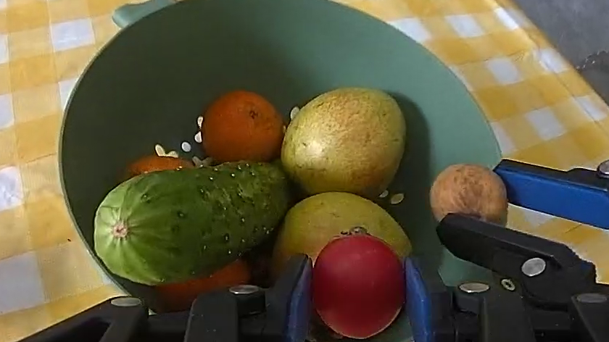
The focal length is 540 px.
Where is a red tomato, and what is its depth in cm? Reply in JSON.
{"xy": [359, 285], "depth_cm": 14.4}
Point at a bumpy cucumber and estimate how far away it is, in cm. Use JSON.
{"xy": [189, 217], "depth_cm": 14.4}
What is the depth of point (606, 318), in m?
0.087
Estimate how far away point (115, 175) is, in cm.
23.5
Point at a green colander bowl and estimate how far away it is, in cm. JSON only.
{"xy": [243, 38], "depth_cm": 28.8}
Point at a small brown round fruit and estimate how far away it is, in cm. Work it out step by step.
Location: (467, 193)
Opposite edges: (430, 190), (506, 194)
Apparent size = √((506 - 430)² + (194 - 190)²) = 76 px
Actual size ≈ 2.8 cm
Distance from the camera = focal length · actual size / apparent size = 540 · 2.8 / 76 = 19.9 cm
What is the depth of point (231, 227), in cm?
17.0
